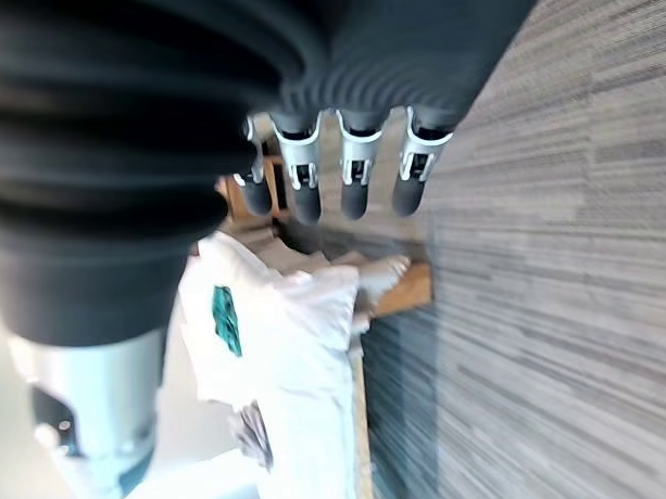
> Determine the distance from the spot at pixel [292, 116] to the spot at pixel [163, 252]. (in m) Number only.
0.048
> Depth of the spot at pixel [427, 367] minus depth of the spot at pixel [292, 116] (m)? Number only.
1.050
> From where the camera stands, is the spot at pixel [292, 374] or the spot at pixel [163, 252] closer?
spot at pixel [163, 252]
> Depth estimate for the spot at pixel [67, 234], please. (in m) Number only.
0.060
